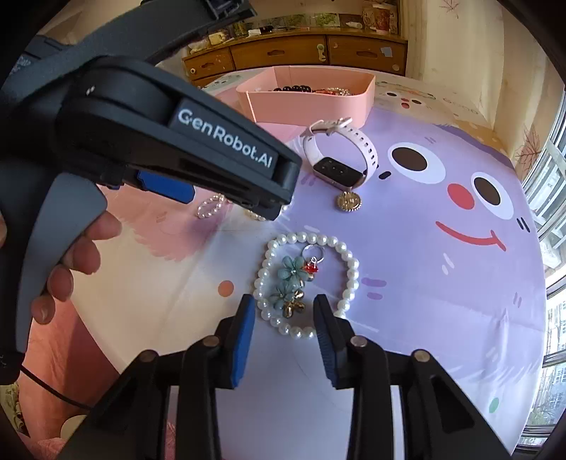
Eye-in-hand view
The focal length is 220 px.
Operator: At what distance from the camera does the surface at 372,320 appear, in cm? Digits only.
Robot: 12.3
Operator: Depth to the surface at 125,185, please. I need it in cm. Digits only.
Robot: 26.0
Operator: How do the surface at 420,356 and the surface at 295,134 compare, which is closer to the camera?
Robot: surface at 420,356
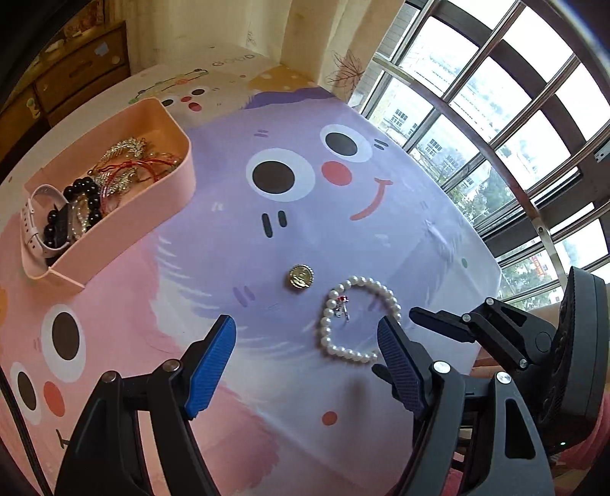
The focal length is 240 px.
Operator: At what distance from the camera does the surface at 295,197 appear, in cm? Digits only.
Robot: 21.0
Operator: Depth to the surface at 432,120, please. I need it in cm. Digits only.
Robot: 34.0
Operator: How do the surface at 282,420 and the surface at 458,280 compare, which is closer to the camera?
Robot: surface at 282,420
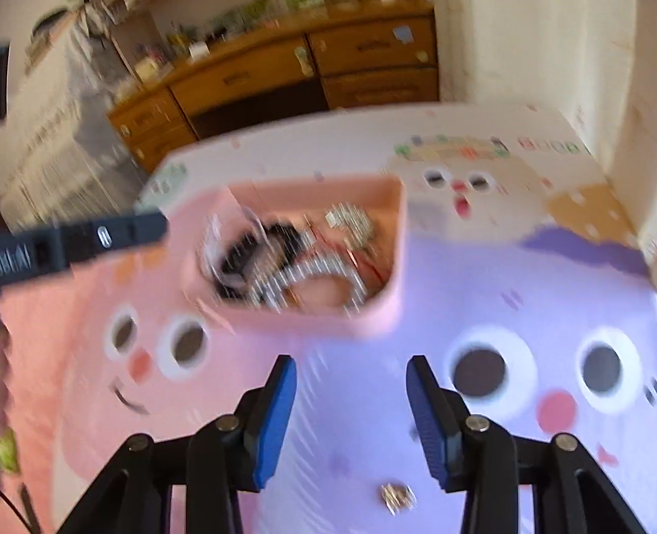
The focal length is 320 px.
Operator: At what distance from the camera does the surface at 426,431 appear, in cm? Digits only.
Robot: 8.1
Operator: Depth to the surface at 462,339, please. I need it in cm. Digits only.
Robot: 20.4
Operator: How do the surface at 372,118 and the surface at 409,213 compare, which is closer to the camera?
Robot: surface at 409,213
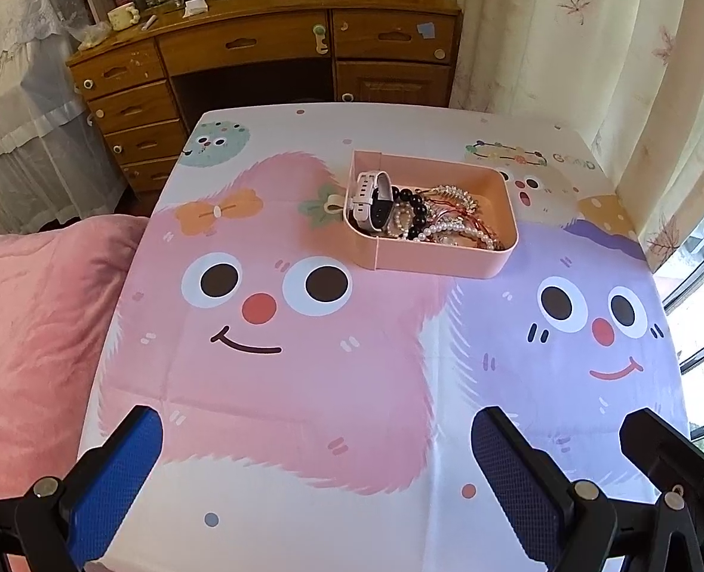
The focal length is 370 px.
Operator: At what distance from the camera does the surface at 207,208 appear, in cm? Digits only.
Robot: 42.6
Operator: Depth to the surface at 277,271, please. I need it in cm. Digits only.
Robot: 37.5
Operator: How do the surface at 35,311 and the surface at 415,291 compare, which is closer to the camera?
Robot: surface at 415,291
